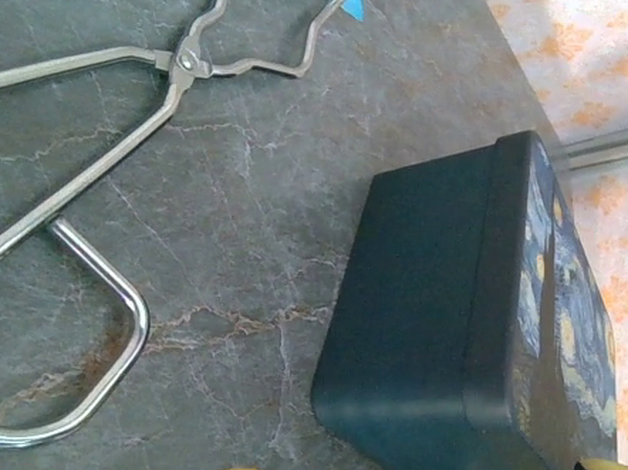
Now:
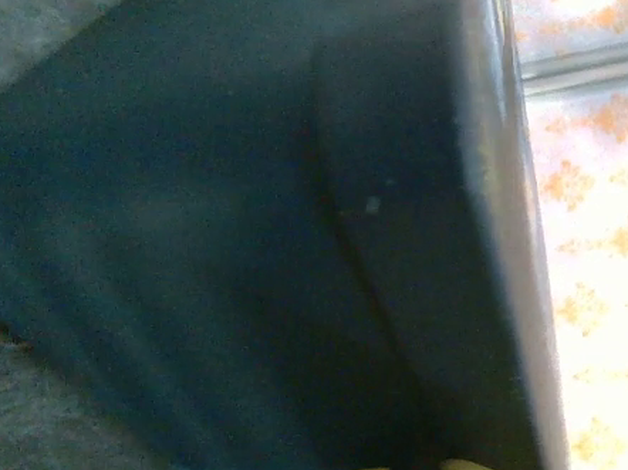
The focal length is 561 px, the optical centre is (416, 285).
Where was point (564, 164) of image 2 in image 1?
out of view
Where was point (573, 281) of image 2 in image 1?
out of view
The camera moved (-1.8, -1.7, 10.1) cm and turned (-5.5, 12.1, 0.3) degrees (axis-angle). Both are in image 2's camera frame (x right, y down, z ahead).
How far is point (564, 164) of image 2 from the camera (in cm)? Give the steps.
Same point in image 1: out of view, so can't triangulate
Depth by eye: about 63.5 cm
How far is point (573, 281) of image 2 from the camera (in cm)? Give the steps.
Same point in image 1: out of view, so can't triangulate
Depth by eye: about 60.9 cm
